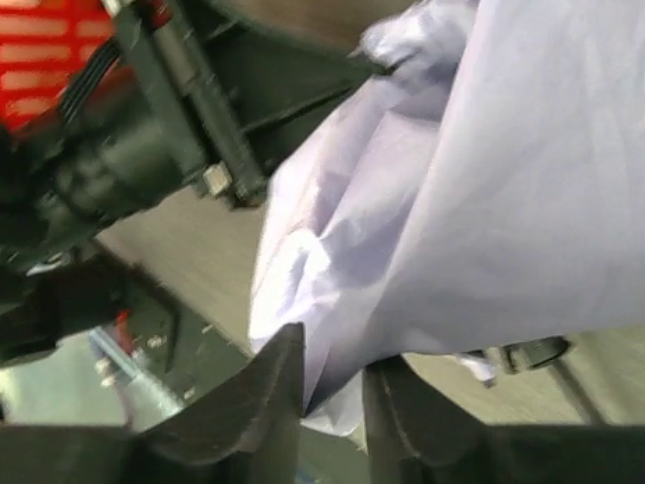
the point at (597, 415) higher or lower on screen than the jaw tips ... lower
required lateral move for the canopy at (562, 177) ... right
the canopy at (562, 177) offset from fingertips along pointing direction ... 0.6 in
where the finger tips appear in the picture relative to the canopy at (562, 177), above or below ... below
